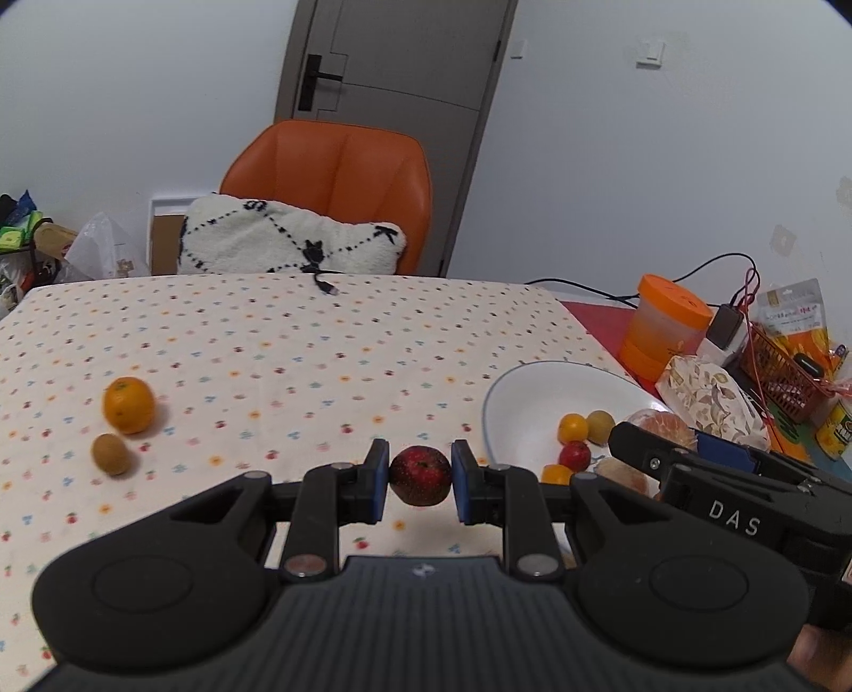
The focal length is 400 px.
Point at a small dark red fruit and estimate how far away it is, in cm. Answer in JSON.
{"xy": [421, 474], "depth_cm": 13.3}
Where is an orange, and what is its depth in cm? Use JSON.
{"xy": [128, 400], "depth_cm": 18.9}
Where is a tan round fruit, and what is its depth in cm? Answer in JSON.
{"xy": [111, 455], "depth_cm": 16.6}
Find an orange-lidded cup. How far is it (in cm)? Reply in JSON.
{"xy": [670, 320], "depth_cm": 36.3}
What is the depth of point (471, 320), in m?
0.413
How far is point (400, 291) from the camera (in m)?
0.438
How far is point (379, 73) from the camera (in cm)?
120.1
